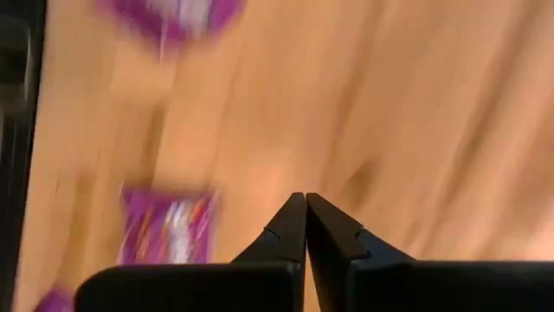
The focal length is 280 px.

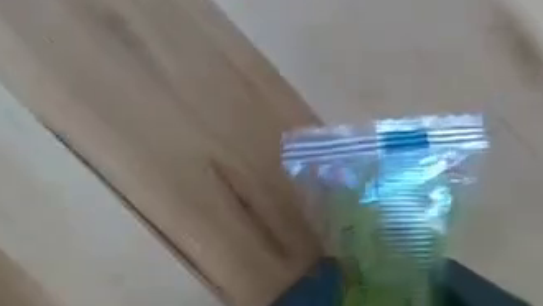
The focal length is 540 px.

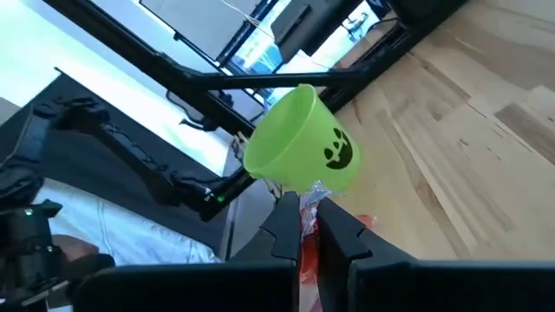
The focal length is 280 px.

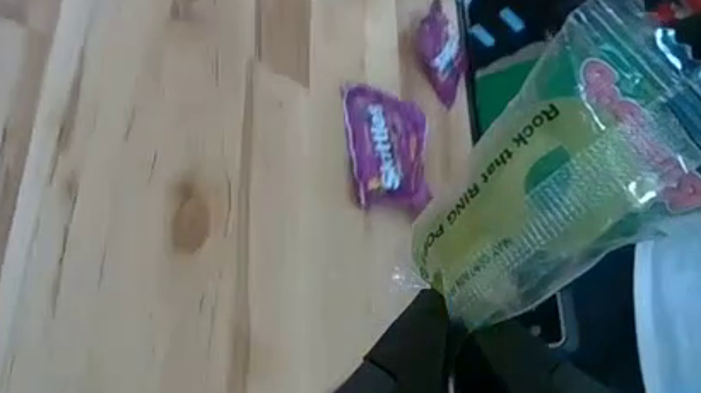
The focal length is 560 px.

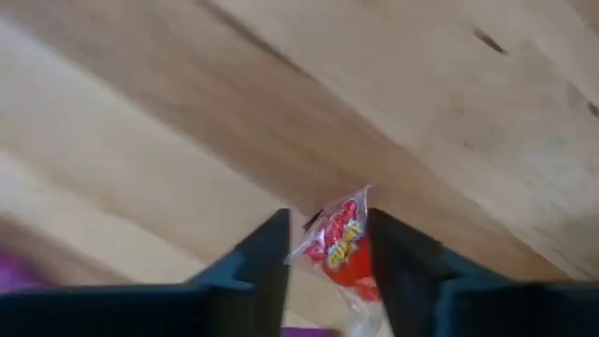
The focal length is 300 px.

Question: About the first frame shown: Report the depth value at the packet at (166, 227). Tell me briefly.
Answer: 21.8 cm from the camera.

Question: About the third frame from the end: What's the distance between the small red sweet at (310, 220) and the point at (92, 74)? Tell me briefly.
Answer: That's roughly 326.7 cm.

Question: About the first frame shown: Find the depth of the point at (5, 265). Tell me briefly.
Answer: Around 22.9 cm.

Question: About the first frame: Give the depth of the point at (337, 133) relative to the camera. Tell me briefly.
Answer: It's roughly 21.2 cm from the lens.

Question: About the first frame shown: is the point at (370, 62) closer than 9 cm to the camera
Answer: No

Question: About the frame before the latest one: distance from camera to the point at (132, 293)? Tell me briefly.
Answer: Depth: 21.9 cm.

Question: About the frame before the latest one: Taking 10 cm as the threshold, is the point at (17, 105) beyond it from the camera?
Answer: Yes

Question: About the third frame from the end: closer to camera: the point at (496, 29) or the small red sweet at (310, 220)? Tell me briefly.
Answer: Looks like the small red sweet at (310, 220).

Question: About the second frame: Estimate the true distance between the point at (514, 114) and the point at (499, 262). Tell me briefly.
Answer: Estimated: 3.3 cm.

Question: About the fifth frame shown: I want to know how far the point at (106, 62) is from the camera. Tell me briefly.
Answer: 9.6 cm.

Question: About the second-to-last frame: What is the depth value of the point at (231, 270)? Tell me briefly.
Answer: 25.5 cm, roughly.

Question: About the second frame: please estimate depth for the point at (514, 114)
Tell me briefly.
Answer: About 10.7 cm.

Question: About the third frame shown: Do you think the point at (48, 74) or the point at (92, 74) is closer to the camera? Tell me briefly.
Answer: The point at (48, 74) is nearer.

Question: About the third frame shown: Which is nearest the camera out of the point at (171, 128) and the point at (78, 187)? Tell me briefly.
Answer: The point at (78, 187) is closer.

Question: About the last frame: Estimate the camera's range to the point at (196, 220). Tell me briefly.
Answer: The depth is 12.5 cm.

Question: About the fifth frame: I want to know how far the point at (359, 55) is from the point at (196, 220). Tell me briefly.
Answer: Around 9.0 cm.

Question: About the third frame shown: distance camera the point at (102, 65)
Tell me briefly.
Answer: Around 285.6 cm.

